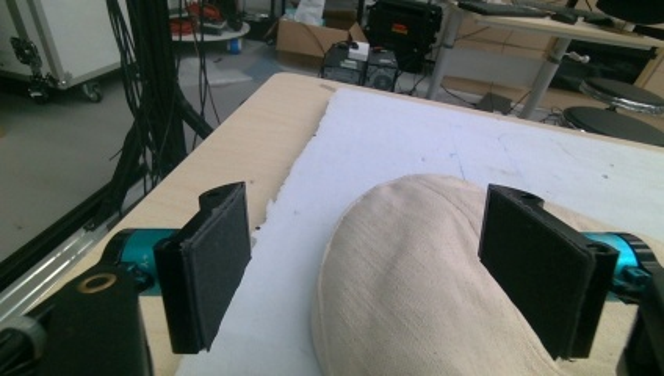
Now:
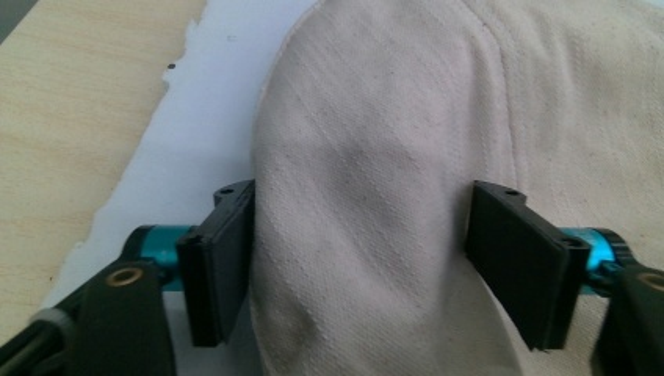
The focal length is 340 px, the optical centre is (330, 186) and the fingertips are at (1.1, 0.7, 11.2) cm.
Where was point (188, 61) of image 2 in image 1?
[268, 226]
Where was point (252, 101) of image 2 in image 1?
[313, 253]
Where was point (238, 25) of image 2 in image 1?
[301, 205]
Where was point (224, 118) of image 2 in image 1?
[293, 264]
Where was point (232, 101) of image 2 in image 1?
[298, 253]
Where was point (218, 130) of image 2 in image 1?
[289, 272]
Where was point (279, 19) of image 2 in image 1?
[328, 202]
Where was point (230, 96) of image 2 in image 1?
[297, 250]
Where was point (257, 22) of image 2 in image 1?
[314, 203]
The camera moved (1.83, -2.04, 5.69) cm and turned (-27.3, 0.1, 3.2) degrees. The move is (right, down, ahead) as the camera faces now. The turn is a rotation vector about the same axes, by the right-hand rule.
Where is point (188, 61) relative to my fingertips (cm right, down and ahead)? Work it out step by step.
Same point in image 1: (268, 226)
Lens distortion: small
Without the rotation = (268, 226) rotated by (27.3, -0.1, -3.2) degrees = (261, 62)
Shift in x = 261 - 188 = 73 px
Pixels from centre = 261 - 330 = -69 px
Depth = (focal length * move right - pixels from centre * move ahead) / shift = (340 * 1.83 - (-69) * 5.69) / 73 = (622.2 - (-392.61)) / 73 = 1014.81 / 73 = 13.9 cm
Right of the camera = (x - centre x) * depth / focal length = (188 - 330) * 13.9 / 340 = -5.8 cm
Down from the camera = (y - centre y) * depth / focal length = (61 - 186) * 13.9 / 340 = -5.1 cm
Offset = (right, down, depth) - fingertips = (-5.8, -5.1, 13.9) - (1.1, 0.7, 11.2) = (-6.9, -5.8, 2.7) cm
Is that point where the fingertips would close? no
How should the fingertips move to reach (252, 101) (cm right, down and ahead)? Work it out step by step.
Same point in image 1: (313, 253)
Lens distortion: small
Without the rotation = (313, 253) rotated by (27.3, -0.1, -3.2) degrees = (311, 89)
Shift in x = 311 - 252 = 59 px
Pixels from centre = 311 - 330 = -19 px
Depth = (focal length * move right - pixels from centre * move ahead) / shift = (340 * 1.83 - (-19) * 5.69) / 59 = (622.2 - (-108.11)) / 59 = 730.31 / 59 = 12.4 cm
Right of the camera = (x - centre x) * depth / focal length = (252 - 330) * 12.4 / 340 = -2.8 cm
Down from the camera = (y - centre y) * depth / focal length = (101 - 186) * 12.4 / 340 = -3.1 cm
Offset = (right, down, depth) - fingertips = (-2.8, -3.1, 12.4) - (1.1, 0.7, 11.2) = (-3.9, -3.8, 1.2) cm
Is that point where the fingertips would close? no
